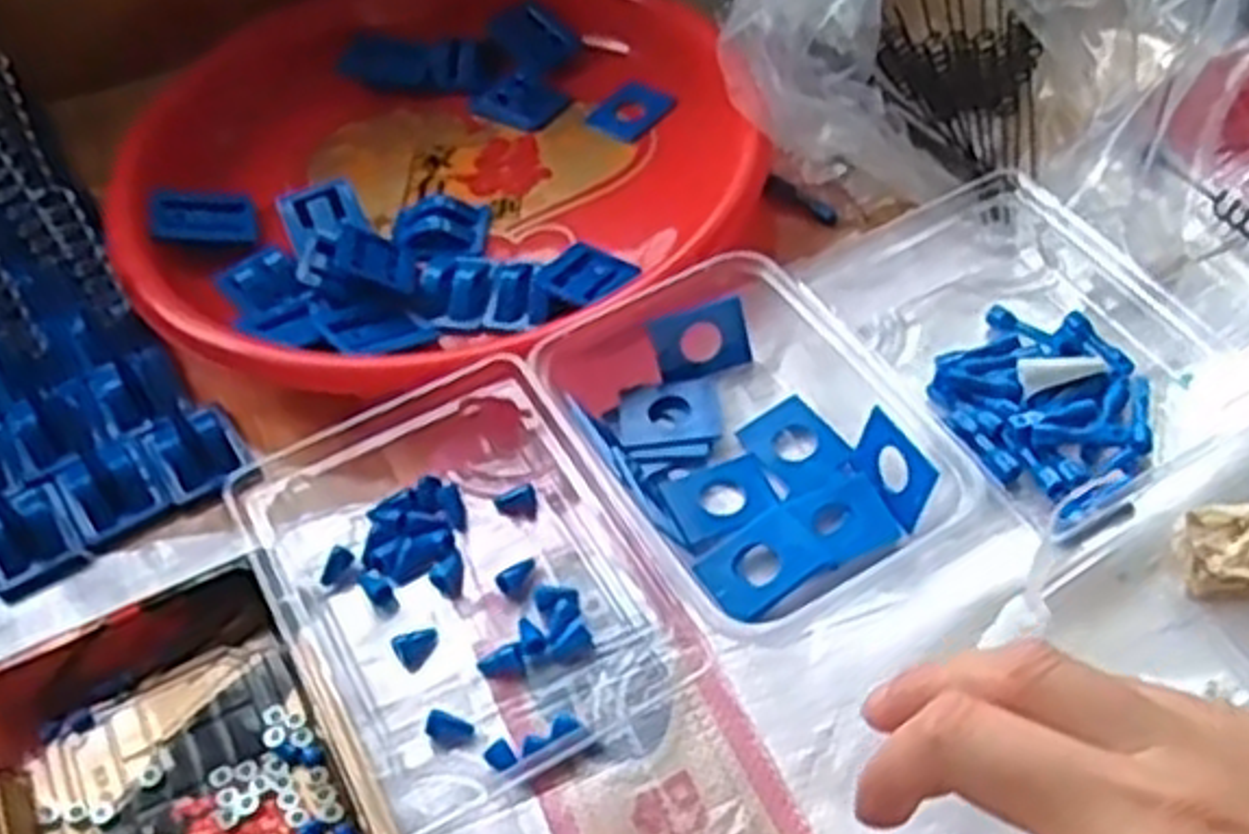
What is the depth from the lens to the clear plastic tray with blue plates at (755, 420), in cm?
49.9
